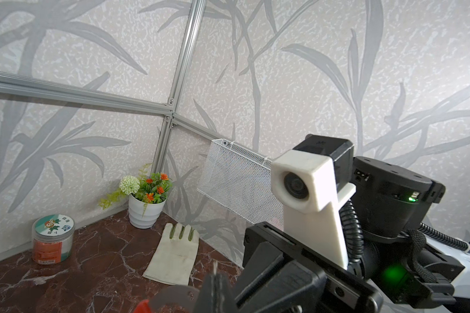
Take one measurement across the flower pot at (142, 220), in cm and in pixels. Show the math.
True size ≈ 10.4 cm
Opposite edges: (128, 210), (159, 215)
Apparent size = √((159 - 128)² + (215 - 210)²) = 31 px
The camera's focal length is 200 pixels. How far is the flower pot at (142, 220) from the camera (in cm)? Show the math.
Distance from the camera = focal length × true size / apparent size = 200 × 10.4 / 31 = 67.1 cm
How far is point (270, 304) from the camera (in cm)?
12.0
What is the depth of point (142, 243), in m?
0.649
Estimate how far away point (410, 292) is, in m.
0.185
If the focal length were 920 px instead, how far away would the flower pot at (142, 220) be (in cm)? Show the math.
Distance from the camera = focal length × true size / apparent size = 920 × 10.4 / 31 = 308.6 cm
